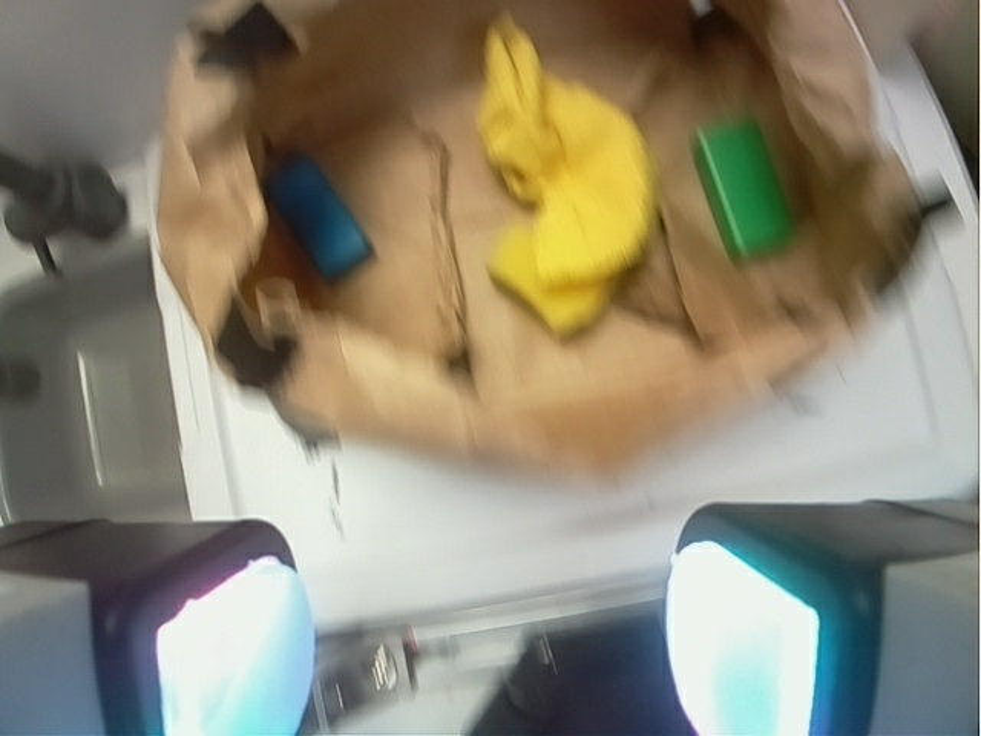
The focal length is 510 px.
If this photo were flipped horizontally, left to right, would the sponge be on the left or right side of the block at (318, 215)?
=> left
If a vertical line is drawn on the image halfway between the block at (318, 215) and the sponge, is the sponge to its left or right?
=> right
